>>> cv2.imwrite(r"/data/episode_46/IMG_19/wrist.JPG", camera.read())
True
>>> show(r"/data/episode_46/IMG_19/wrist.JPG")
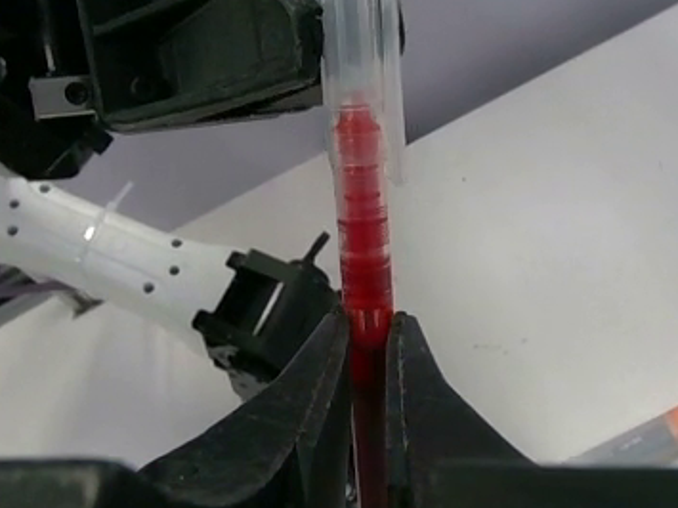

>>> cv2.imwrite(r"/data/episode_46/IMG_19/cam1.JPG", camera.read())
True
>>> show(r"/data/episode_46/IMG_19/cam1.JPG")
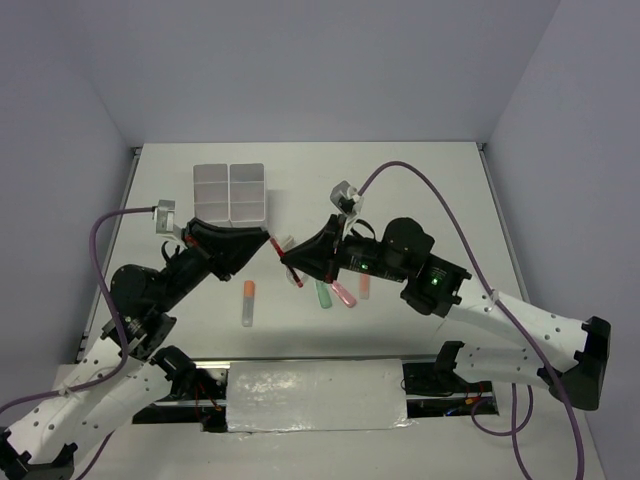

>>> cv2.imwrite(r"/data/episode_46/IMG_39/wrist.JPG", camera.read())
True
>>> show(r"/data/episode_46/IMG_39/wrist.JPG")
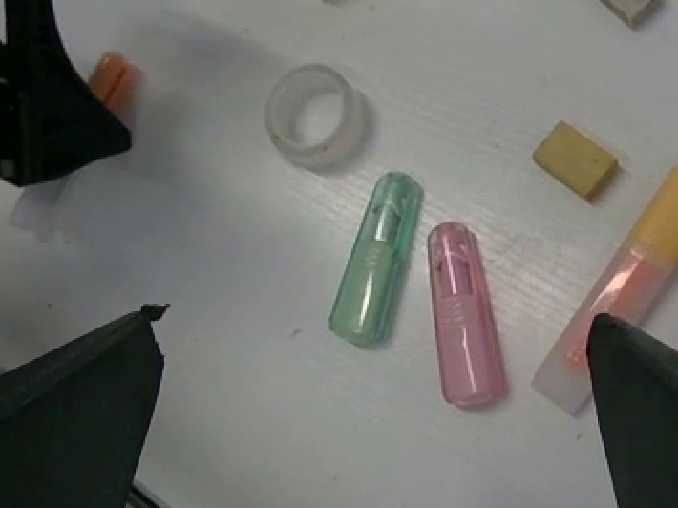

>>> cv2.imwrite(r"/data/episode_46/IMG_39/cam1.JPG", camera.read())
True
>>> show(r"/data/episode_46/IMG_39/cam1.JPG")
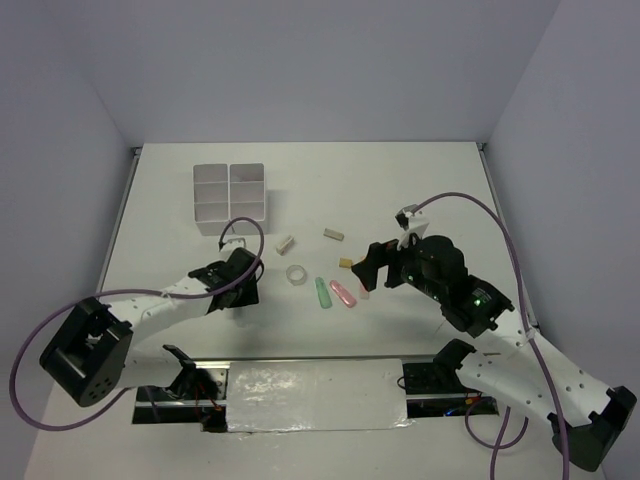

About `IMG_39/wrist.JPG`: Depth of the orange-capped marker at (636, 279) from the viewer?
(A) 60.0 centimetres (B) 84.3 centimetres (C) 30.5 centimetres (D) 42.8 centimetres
C
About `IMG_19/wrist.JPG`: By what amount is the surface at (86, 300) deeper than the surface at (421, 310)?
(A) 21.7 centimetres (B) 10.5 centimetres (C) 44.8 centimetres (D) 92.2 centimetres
A
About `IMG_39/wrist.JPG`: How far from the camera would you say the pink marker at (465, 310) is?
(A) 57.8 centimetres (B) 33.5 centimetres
B
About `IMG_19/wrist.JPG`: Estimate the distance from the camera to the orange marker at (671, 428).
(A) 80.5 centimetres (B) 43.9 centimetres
B
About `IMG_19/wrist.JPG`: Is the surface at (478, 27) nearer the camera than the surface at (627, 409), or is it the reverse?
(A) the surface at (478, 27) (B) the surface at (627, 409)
B
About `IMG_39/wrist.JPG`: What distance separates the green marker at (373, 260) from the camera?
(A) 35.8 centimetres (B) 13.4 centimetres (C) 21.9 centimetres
A
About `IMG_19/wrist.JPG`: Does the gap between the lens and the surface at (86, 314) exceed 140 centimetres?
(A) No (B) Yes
A
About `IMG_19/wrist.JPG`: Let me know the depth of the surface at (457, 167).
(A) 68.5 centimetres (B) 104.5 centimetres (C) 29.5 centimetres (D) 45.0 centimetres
A
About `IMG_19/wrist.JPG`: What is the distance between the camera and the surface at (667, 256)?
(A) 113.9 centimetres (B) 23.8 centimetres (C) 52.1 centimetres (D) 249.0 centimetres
C
